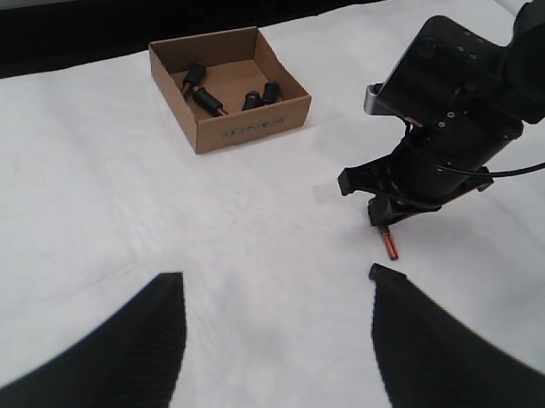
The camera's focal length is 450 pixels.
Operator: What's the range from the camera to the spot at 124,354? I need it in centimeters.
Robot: 7.9 centimeters, roughly.
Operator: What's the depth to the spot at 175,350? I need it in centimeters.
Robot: Somewhere near 9.8 centimeters.
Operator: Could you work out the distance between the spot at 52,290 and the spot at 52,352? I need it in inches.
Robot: 2.2 inches or so.
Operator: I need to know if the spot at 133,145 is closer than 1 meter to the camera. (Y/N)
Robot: Y
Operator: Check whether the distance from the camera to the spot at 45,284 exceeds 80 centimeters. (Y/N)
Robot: N
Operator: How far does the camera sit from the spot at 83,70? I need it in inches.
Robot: I'd estimate 22.6 inches.
